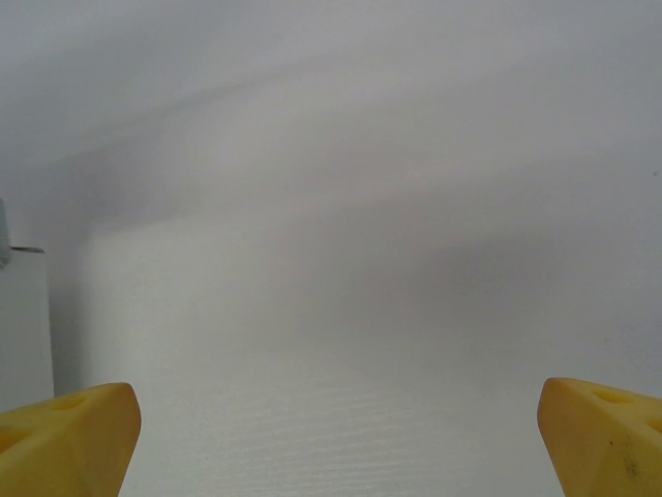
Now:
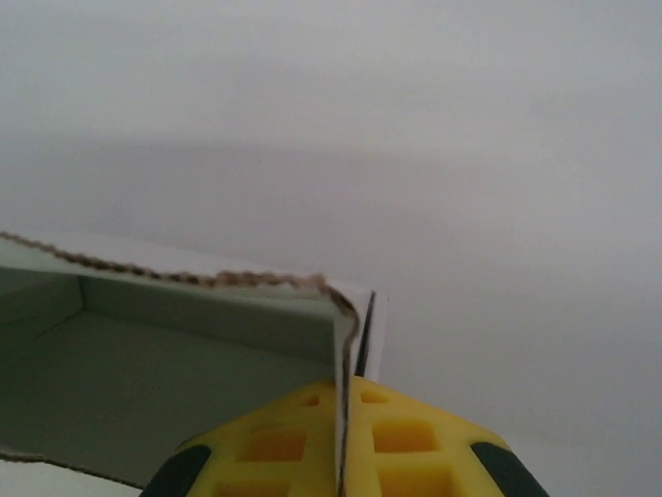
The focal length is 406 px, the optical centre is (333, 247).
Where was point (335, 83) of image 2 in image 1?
[141, 77]
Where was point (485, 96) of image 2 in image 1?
[234, 50]
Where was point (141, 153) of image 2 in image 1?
[29, 164]
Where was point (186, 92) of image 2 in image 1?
[53, 117]
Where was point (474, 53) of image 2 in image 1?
[229, 22]
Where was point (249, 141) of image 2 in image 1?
[90, 134]
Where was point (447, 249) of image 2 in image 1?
[204, 158]
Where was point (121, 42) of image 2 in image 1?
[13, 99]
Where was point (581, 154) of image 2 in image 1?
[294, 66]
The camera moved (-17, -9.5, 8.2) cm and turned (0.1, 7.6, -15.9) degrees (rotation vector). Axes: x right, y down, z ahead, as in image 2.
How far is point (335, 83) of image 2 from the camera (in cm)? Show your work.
Match in image 1: (141, 77)
Lens distortion: small
Without the rotation = (141, 77) rotated by (-0.1, -7.6, 15.9) degrees = (131, 10)
Disparity in x = 131 − 335 = -204 px
Pixels from centre = 131 − 333 = -202 px
Depth = (focal length × move right − pixels from centre × move ahead) ÷ disparity = (406 × (-17) − (-202) × 8.2) ÷ (-204) = (-6902 − (-1656.4)) ÷ (-204) = -5245.6 ÷ (-204) = 25.7 cm
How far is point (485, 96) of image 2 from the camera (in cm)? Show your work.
Match in image 1: (234, 50)
Lens distortion: small
Without the rotation = (234, 50) rotated by (-0.1, -7.6, 15.9) degrees = (236, 17)
Disparity in x = 236 − 485 = -249 px
Pixels from centre = 236 − 333 = -97 px
Depth = (focal length × move right − pixels from centre × move ahead) ÷ disparity = (406 × (-17) − (-97) × 8.2) ÷ (-249) = (-6902 − (-795.4)) ÷ (-249) = -6106.6 ÷ (-249) = 24.5 cm
